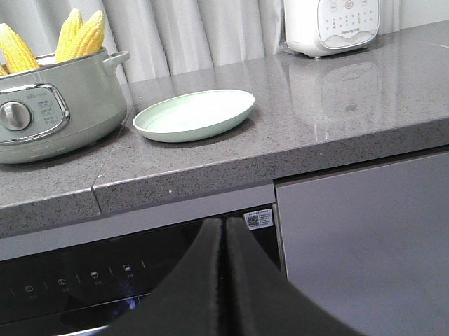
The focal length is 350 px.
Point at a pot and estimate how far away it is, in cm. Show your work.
Position in the image: (59, 106)
Endpoints: (59, 63), (69, 150)
Apparent size = √((69 - 59)² + (150 - 63)²) = 88 px
Real size ≈ 12.8 cm
Depth = focal length · real size / apparent size = 350 · 12.8 / 88 = 50.9 cm
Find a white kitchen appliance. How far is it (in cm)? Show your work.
Position in the image: (321, 27)
Endpoints: (285, 28), (377, 28)
Apparent size = 377 - 285 = 92 px
Real size ≈ 22.5 cm
Depth = focal length · real size / apparent size = 350 · 22.5 / 92 = 85.6 cm
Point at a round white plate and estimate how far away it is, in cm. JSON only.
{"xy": [197, 115], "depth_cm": 60.3}
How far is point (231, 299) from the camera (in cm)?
8.6
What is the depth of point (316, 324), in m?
0.06
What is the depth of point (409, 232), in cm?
53.3
